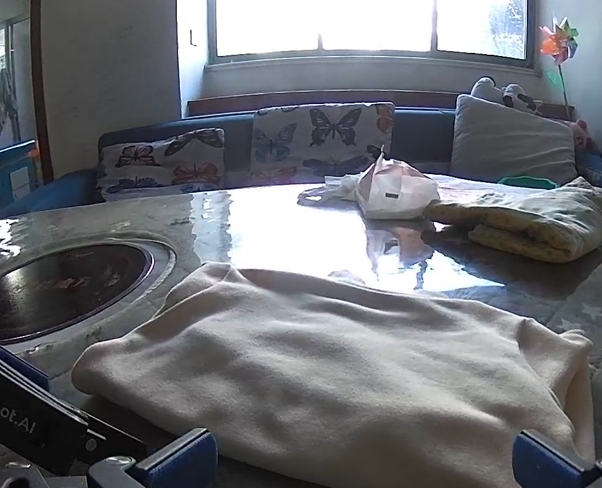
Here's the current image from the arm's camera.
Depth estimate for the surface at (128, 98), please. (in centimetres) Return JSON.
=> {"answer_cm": 212}
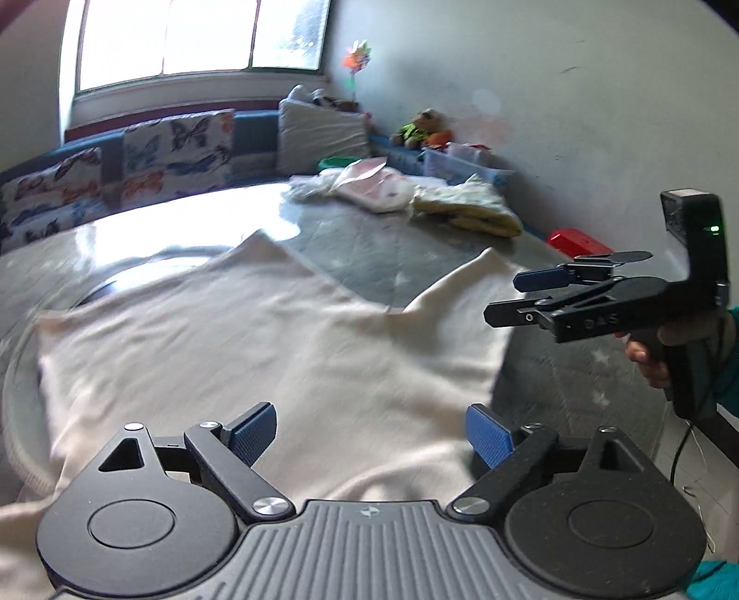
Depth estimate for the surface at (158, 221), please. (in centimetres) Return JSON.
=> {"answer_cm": 42}
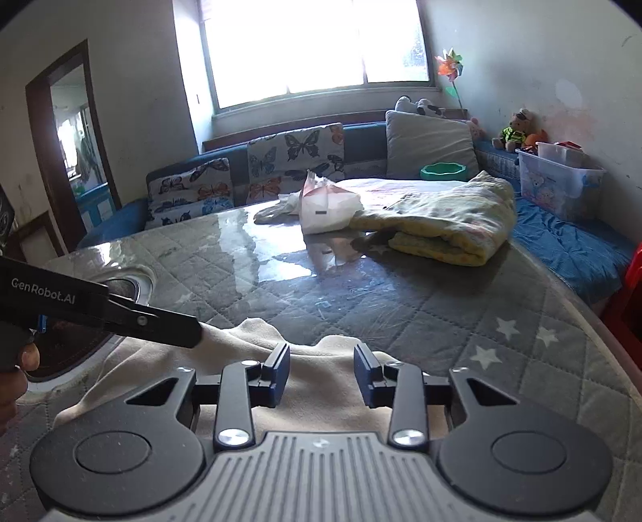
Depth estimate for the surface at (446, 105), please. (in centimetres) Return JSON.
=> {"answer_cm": 216}
